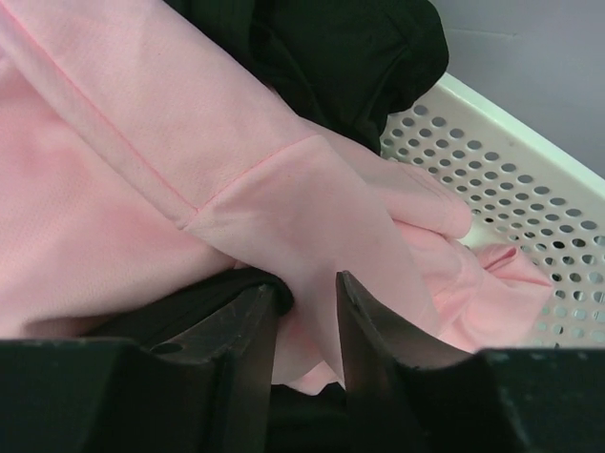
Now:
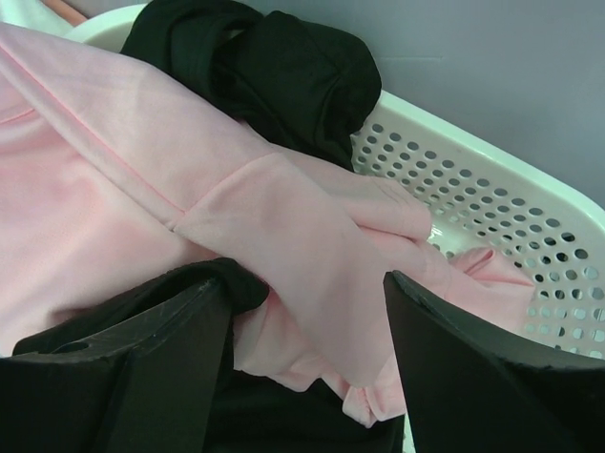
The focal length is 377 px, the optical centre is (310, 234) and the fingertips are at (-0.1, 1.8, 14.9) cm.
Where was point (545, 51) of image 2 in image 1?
out of view
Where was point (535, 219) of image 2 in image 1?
[570, 220]
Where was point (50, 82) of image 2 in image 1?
[16, 3]
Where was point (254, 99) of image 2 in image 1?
[290, 63]
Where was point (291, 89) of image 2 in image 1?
[342, 55]
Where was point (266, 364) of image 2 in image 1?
[287, 372]
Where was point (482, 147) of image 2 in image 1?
[538, 141]
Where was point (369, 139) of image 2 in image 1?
[405, 121]
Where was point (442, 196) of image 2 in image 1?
[471, 189]
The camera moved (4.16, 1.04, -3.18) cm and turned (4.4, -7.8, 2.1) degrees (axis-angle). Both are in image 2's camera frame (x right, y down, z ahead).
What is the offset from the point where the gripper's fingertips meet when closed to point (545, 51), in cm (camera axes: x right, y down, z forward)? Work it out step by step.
In image 1: out of view, so can't triangulate
Estimated depth ≈ 15.8 cm
Right of the camera ≈ 10.0 cm
Down from the camera ≈ -7.8 cm
From the fingertips = (right, down, depth) - fingertips = (10.0, -7.8, 15.8) - (-0.1, 1.8, 14.9) = (10.1, -9.6, 0.9) cm
Between the fingers? no
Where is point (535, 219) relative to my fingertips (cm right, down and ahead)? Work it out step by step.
In image 1: (570, 220)
Lens distortion: small
Without the rotation = (570, 220) rotated by (-4.4, 7.8, -2.1) degrees = (654, 237)
Disparity in x = 654 - 535 = 119 px
Pixels from centre = 654 - 310 = 344 px
Depth = (focal length * move right - pixels from centre * move ahead) / disparity = (377 * 4.16 - 344 * (-3.18)) / 119 = (1568.32 - (-1093.92)) / 119 = 2662.24 / 119 = 22.4 cm
Right of the camera ≈ 13.6 cm
Down from the camera ≈ -0.9 cm
From the fingertips = (right, down, depth) - fingertips = (13.6, -0.9, 22.4) - (-0.1, 1.8, 14.9) = (13.7, -2.7, 7.5) cm
Between the fingers? no
